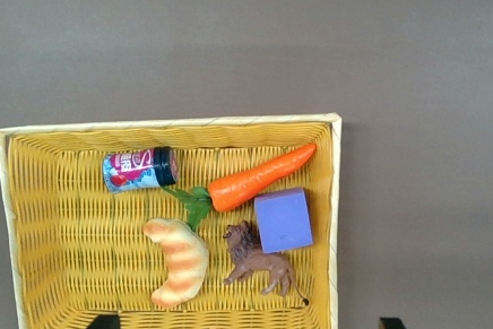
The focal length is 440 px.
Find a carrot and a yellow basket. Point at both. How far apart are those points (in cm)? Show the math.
Carrot: at (233, 189), depth ≈ 51.4 cm
Yellow basket: at (85, 262), depth ≈ 56.2 cm
Difference across the image ≈ 22.0 cm
Depth difference = 56.2 − 51.4 = 4.8 cm
Straight-line distance = √(difference across the image² + depth difference²) = √(22.0² + 4.8²) = 22.5 cm
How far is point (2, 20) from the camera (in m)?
0.54
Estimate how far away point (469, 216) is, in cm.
55.8
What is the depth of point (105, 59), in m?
0.54
